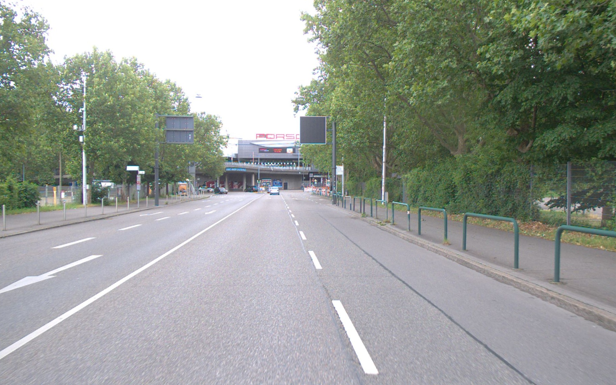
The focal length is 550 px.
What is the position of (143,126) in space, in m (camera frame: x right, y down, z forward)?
(-12.33, -4.72, 41.07)

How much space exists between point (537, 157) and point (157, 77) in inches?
1644

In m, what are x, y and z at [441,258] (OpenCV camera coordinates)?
(3.01, 1.42, 12.30)

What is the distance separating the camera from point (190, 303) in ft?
24.1

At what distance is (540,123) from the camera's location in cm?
1877

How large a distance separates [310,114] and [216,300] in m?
47.1

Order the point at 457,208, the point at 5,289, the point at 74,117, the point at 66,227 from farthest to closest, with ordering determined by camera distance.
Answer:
the point at 74,117, the point at 457,208, the point at 66,227, the point at 5,289

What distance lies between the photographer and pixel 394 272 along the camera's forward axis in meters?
10.2

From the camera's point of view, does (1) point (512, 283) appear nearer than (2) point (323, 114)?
Yes

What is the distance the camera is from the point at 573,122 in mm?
18674

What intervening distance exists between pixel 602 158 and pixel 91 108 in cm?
3413

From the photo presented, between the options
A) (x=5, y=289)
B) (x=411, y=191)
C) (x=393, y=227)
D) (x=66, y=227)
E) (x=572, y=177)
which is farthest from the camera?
(x=411, y=191)

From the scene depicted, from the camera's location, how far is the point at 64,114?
42.6 m

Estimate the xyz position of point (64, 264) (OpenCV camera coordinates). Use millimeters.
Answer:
(-5107, 1430, 11583)

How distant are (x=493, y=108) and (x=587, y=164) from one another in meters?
3.85

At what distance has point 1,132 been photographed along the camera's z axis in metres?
25.4

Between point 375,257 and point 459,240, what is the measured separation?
13.8 ft

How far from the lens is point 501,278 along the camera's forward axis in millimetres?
9546

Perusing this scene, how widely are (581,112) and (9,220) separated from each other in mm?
24207

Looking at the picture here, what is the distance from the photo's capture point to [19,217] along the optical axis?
88.8 feet

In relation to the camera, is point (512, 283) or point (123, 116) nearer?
point (512, 283)

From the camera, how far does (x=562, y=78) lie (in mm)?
16182

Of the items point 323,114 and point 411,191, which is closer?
point 411,191
